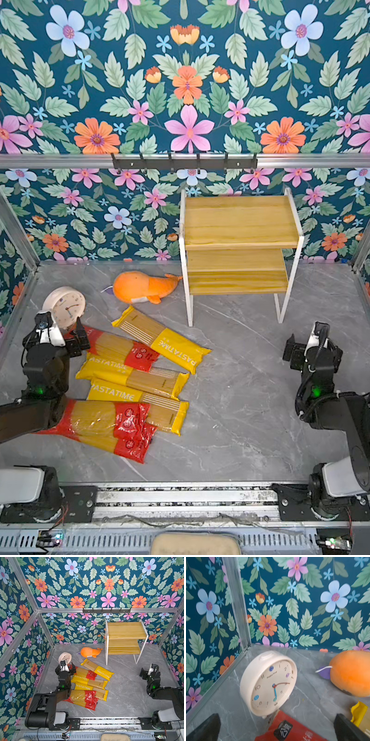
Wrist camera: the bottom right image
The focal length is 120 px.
* **horizontal and vertical fingertip correction for the red-ended pack at (291, 740):** 2.3 cm to the right, 11.6 cm down.
* **the orange plush whale at (362, 674) side relative to gripper (left/right):** Right.
* **measured fingertip distance to the cream clock at (269, 682):** 14.0 cm.
* **fingertip plane to the orange plush whale at (362, 674):** 13.0 cm.
